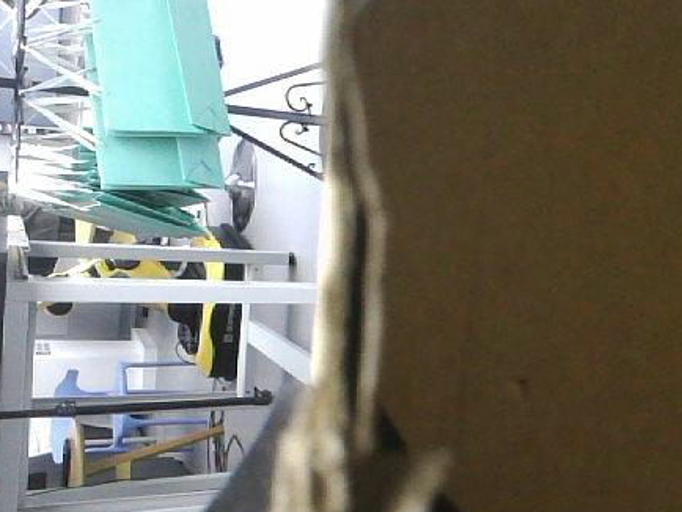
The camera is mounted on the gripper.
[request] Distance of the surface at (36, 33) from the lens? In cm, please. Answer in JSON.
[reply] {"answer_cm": 203.7}
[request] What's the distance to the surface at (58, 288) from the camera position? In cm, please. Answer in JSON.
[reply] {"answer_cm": 176.8}
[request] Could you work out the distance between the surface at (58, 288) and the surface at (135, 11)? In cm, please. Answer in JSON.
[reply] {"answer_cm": 76.0}
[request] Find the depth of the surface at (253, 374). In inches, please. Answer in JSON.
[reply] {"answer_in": 126.0}
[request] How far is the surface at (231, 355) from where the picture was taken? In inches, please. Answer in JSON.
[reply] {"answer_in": 135.0}
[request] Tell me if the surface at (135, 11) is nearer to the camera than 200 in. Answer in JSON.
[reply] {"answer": true}
